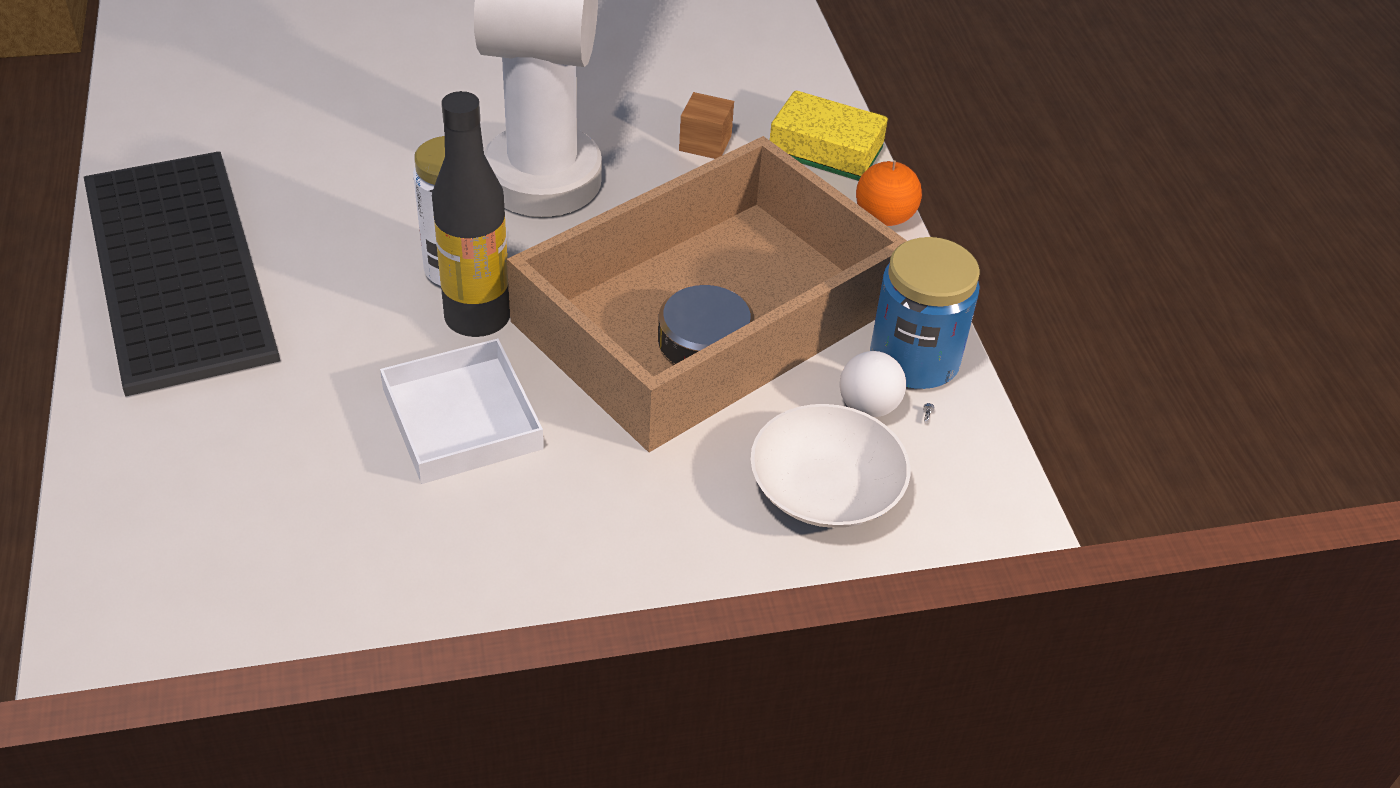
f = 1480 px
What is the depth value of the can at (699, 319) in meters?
1.30 m
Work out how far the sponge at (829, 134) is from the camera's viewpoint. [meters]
1.50 m
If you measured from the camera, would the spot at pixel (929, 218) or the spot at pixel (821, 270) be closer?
The spot at pixel (821, 270)
